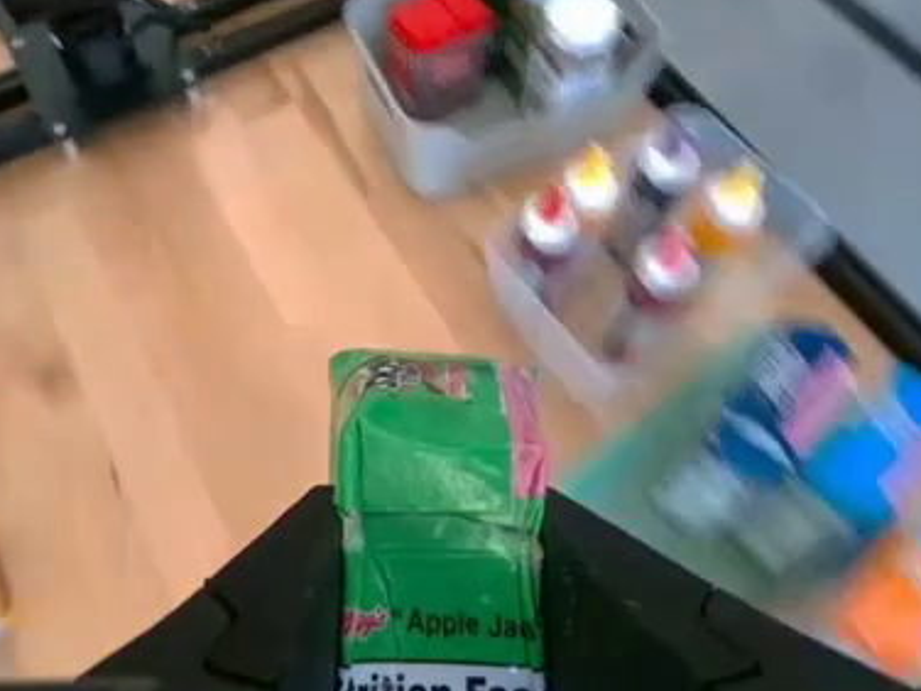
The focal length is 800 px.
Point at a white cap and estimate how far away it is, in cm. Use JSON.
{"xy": [581, 13], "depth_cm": 50.8}
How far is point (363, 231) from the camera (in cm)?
57.6
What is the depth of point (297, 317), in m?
0.549
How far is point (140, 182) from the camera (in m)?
0.606
